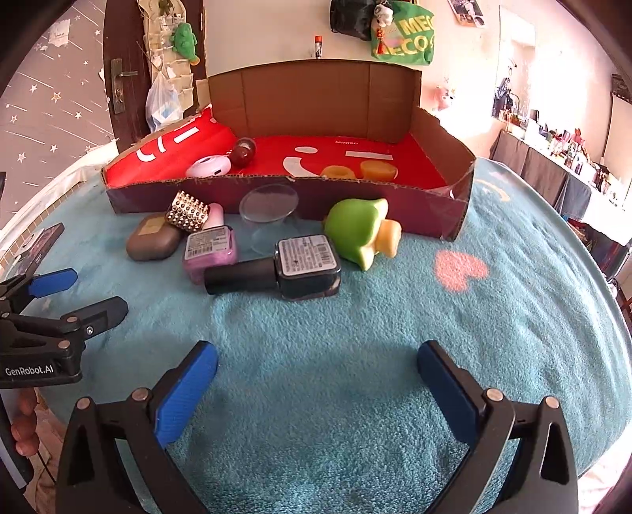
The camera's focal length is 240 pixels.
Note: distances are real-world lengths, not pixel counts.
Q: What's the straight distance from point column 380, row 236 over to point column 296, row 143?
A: 27.5 centimetres
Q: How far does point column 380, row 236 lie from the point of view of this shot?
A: 13.9 centimetres
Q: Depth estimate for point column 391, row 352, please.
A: 11.0 centimetres
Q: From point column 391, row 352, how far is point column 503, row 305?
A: 9.1 centimetres
